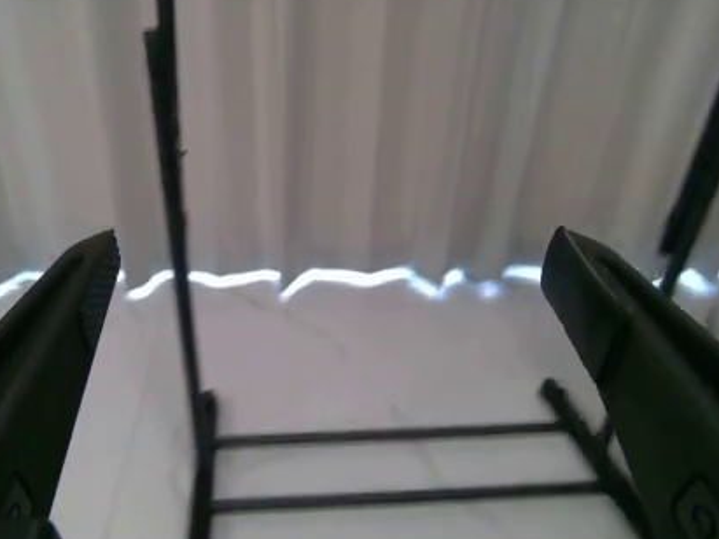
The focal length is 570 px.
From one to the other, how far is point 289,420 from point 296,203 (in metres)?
0.560

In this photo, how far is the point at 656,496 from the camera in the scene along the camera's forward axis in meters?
0.162

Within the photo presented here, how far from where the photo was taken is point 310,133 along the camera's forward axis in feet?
4.457

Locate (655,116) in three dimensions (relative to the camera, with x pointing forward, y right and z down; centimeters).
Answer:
(146.9, 71.1, -37.3)

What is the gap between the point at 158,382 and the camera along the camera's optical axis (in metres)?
1.160

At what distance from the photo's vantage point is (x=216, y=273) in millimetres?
1491

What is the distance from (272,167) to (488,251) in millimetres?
619

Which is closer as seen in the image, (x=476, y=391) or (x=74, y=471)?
(x=74, y=471)

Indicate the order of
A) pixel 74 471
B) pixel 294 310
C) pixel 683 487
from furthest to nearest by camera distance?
pixel 294 310, pixel 74 471, pixel 683 487

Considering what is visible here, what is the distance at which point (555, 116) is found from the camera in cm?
143.3

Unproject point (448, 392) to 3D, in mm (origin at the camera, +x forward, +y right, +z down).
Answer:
(1233, 183, 259)

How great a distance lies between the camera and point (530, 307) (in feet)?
5.059

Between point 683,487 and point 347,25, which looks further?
point 347,25

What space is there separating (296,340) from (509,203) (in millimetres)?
641

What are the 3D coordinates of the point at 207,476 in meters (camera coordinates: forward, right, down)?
(0.930, -0.256, 0.348)

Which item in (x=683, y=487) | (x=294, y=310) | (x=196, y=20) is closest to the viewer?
(x=683, y=487)

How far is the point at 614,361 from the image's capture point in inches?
7.30

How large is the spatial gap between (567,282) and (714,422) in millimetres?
78

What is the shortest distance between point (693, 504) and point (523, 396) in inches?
45.18

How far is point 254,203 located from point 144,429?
2.033ft

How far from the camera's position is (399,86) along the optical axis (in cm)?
133.3

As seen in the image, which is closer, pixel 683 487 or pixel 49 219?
pixel 683 487

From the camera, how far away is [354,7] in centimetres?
123.3
